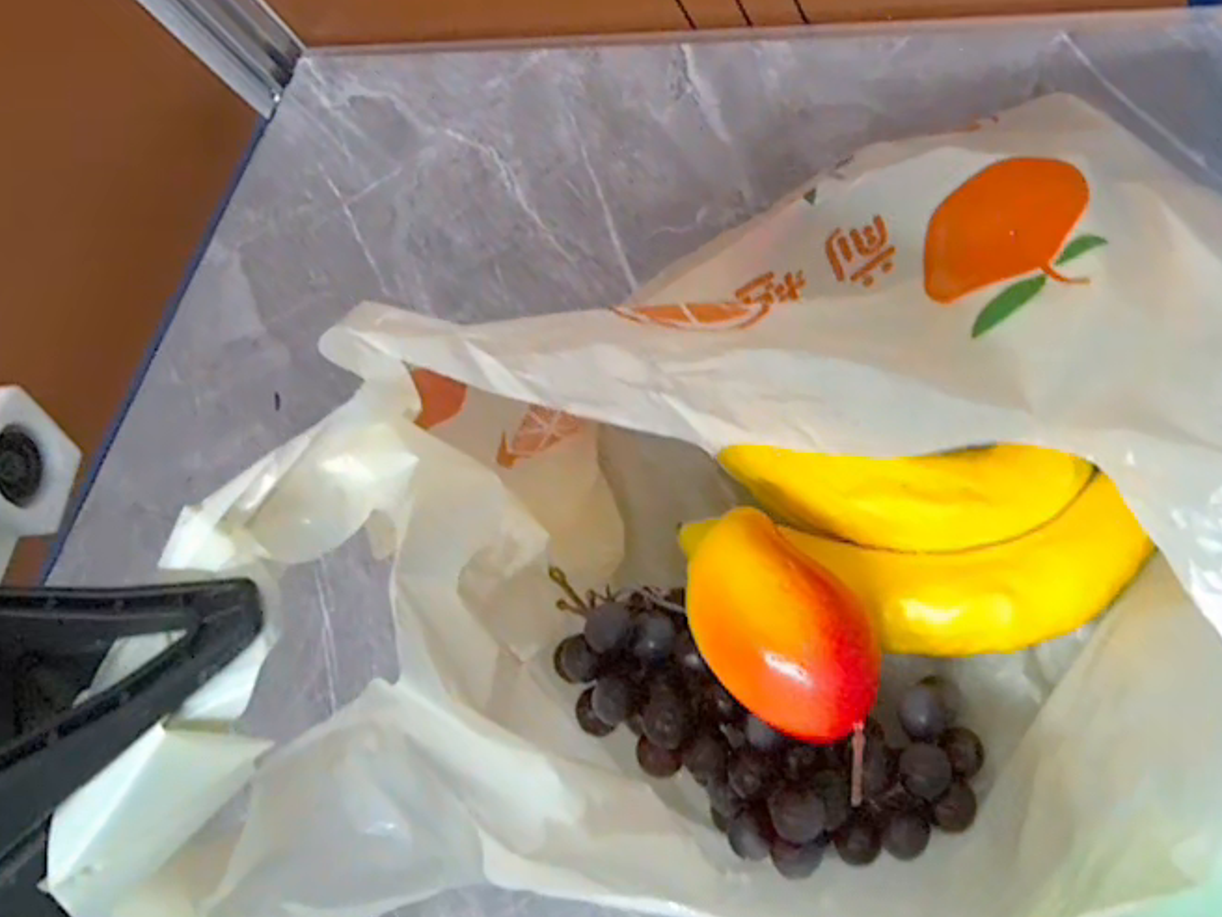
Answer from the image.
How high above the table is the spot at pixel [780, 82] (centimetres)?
0.0cm
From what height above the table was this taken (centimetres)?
45.8cm
